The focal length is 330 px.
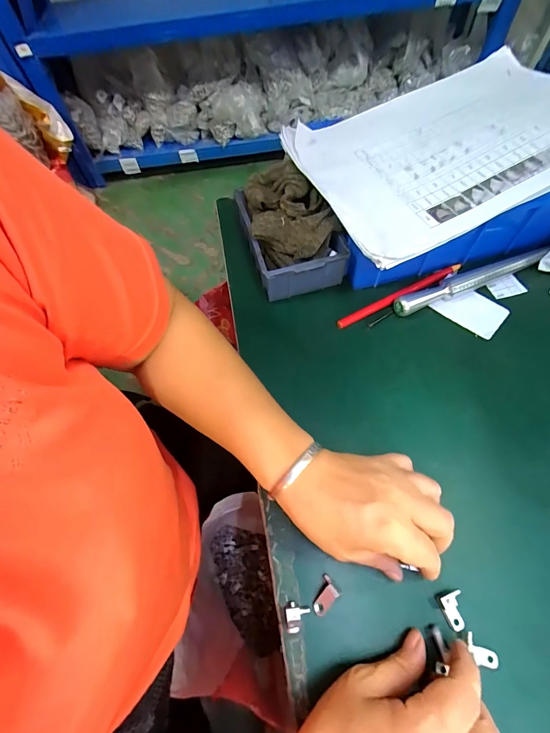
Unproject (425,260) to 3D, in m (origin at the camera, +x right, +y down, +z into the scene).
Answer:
(0.169, -0.119, 0.370)

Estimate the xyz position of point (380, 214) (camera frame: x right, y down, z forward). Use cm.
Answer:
(9.8, -14.1, 30.5)

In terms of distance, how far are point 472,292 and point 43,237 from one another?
0.399 m

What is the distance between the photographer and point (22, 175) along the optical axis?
0.152m

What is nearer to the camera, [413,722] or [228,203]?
[413,722]

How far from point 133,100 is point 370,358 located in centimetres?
271.7

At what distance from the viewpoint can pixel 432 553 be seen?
8.81 inches

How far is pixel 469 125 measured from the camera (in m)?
0.351

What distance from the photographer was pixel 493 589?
0.250 m

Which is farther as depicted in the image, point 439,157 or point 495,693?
point 439,157

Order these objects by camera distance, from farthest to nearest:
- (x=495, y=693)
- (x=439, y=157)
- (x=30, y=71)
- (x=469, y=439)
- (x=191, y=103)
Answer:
1. (x=191, y=103)
2. (x=30, y=71)
3. (x=439, y=157)
4. (x=469, y=439)
5. (x=495, y=693)

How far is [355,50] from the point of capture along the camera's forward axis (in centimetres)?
147.9

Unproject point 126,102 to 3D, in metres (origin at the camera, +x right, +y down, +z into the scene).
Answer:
(-0.937, -1.670, 2.084)

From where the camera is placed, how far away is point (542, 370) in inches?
12.95

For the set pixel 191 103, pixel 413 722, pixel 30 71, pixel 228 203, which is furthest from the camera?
pixel 191 103

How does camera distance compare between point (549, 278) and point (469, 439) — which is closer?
point (469, 439)

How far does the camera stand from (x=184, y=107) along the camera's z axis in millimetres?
1990

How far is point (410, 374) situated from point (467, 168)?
0.683 feet

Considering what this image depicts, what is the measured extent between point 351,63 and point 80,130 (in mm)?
1525

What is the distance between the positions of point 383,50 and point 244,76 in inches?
34.14

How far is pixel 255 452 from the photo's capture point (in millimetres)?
249

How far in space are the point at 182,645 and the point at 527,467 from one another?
1.494ft

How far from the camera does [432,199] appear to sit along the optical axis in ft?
1.046
